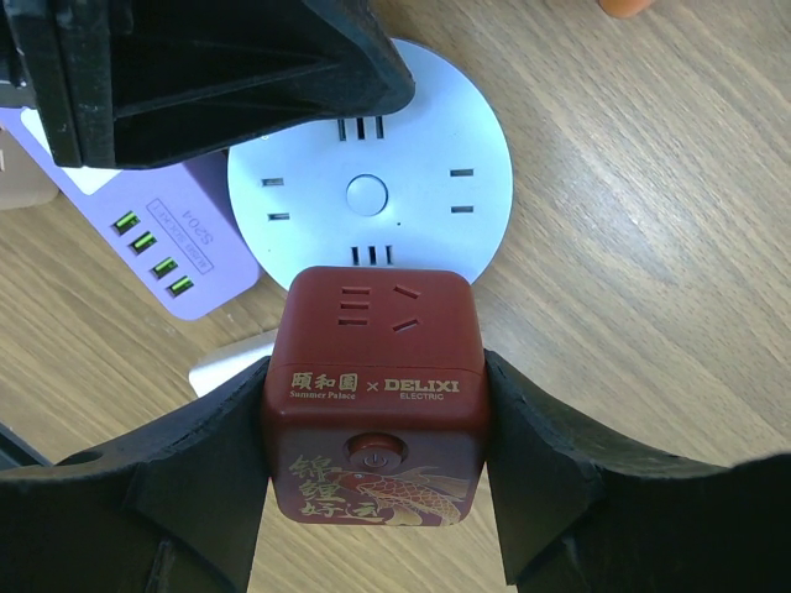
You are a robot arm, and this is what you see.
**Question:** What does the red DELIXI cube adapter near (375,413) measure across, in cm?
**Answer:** 5.2 centimetres

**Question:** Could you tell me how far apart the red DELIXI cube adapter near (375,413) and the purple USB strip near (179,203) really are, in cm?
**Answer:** 12.0 centimetres

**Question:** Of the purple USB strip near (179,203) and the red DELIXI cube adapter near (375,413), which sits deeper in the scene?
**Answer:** the purple USB strip

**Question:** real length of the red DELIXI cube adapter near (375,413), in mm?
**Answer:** 73 millimetres

